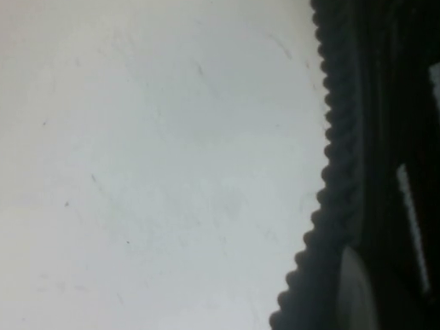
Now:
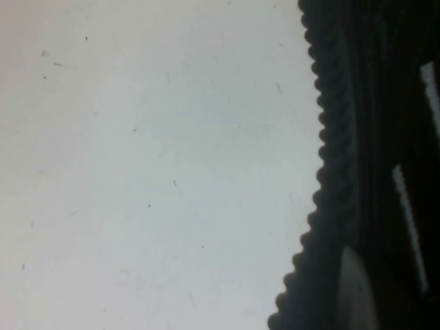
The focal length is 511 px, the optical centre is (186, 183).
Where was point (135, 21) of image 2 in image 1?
[35, 4]
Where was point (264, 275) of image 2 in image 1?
[192, 267]
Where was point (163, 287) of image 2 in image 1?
[85, 290]
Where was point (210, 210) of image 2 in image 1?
[131, 204]
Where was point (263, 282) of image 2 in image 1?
[191, 274]
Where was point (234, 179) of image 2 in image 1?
[155, 169]
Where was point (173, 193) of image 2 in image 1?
[90, 188]
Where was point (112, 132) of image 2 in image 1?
[17, 127]
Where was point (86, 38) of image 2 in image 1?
out of view
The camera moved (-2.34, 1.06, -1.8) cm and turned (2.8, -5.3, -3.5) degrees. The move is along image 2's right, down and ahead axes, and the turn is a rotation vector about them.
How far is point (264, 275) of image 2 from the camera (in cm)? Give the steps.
In image 1: (192, 267)
Lens distortion: small
Without the rotation = (192, 267) rotated by (-2.8, 5.3, 3.5) degrees = (234, 295)
Parallax in x = 234 − 264 = -30 px
Pixels from centre = 234 − 186 = 48 px
Depth = (focal length × move right − pixels from centre × move ahead) / parallax = (511 × (-2.34) − 48 × (-1.8)) / (-30) = (-1195.74 − (-86.4)) / (-30) = -1109.34 / (-30) = 37.0 cm
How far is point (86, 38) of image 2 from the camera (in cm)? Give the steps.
In image 1: out of view, so can't triangulate
Depth by eye ≈ 36.9 cm
